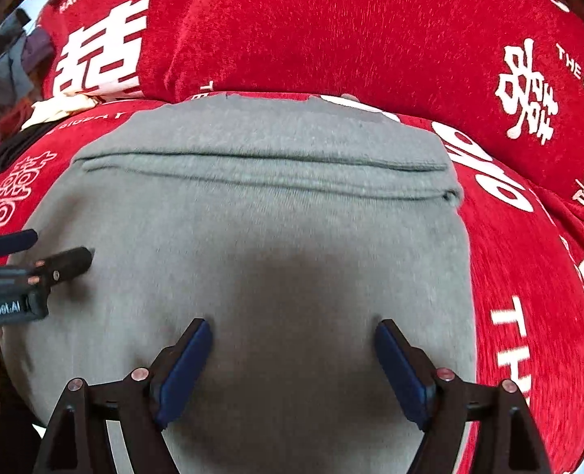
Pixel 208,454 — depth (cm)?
7.4 centimeters from the camera.
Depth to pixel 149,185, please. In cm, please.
About 17.1 centimeters from the camera.
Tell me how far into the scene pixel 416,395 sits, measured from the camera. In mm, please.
I'd estimate 62 millimeters.
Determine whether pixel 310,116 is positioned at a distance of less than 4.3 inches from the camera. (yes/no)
no
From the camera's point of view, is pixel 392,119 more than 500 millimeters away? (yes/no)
no
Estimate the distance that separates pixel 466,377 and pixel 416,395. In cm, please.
I'd say 6.1 centimeters.
